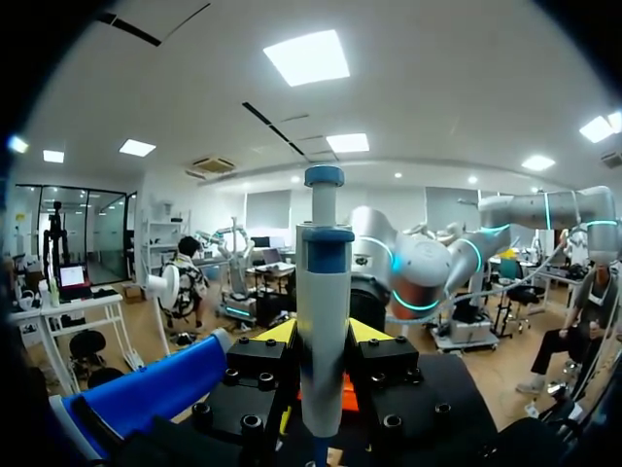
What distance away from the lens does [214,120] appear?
2008 mm

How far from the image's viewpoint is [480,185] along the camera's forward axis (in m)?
3.79

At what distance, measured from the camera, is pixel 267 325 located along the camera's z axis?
2.48m

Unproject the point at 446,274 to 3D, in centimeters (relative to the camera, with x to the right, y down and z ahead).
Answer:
(20.3, 5.0, 28.6)

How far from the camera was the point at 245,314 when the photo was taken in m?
2.44

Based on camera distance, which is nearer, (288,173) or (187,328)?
(187,328)

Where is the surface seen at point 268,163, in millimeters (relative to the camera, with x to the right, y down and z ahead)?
(-1047, -1617, 3869)

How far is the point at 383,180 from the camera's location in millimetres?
4549

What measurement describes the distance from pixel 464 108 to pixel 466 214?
3669 mm

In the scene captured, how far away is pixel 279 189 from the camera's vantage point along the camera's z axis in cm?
568.2

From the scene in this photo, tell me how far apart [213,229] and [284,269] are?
3752 millimetres

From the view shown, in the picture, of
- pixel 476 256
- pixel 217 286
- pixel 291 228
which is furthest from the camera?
pixel 291 228

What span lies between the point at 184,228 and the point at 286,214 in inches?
111.99

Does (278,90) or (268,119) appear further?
(268,119)

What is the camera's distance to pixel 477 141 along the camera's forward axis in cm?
213.9

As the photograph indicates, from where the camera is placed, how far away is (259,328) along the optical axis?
2.38 metres

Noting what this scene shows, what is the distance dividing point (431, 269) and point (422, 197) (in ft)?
17.08
